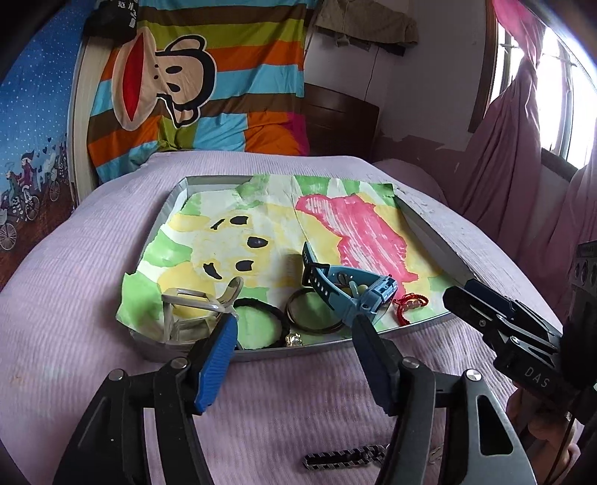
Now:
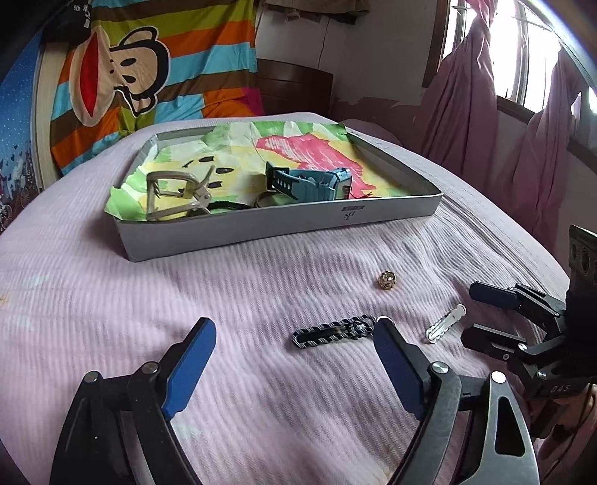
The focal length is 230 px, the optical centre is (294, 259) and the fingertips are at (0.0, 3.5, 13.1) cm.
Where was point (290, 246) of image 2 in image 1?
[317, 369]
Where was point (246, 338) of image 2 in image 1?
[260, 454]
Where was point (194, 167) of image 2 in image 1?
[224, 231]
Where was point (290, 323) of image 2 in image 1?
[303, 446]
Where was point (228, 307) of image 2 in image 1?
[247, 425]
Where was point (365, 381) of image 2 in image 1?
out of view
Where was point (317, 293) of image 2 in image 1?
[336, 418]
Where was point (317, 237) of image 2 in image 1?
[347, 358]
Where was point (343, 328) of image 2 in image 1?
[351, 456]
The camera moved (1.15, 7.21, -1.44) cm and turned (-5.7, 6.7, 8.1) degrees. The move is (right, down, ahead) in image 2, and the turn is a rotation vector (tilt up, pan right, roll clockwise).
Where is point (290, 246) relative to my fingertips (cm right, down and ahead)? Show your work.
Same point in image 1: (317, 369)
Lens distortion: too large to triangulate
Estimated depth: about 17.5 cm
Right of the camera = (x - centre x) * depth / focal length = (290 - 294) * 17.5 / 230 = -0.3 cm
Down from the camera = (y - centre y) * depth / focal length = (246 - 259) * 17.5 / 230 = -1.0 cm
Offset = (right, down, depth) - fingertips = (-0.3, -1.0, 17.5) - (0.0, 3.5, 13.1) = (-0.3, -4.5, 4.4) cm
Is that point where the fingertips would close? no
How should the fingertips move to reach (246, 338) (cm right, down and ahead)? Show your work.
Same point in image 1: (260, 454)
Lens distortion: too large to triangulate
Estimated depth: about 13.4 cm
Right of the camera: about -3.0 cm
Down from the camera: about 4.8 cm
Offset = (right, down, depth) - fingertips = (-3.0, 4.8, 13.4) - (0.0, 3.5, 13.1) = (-3.0, 1.3, 0.3) cm
Is that point where the fingertips would close? maybe
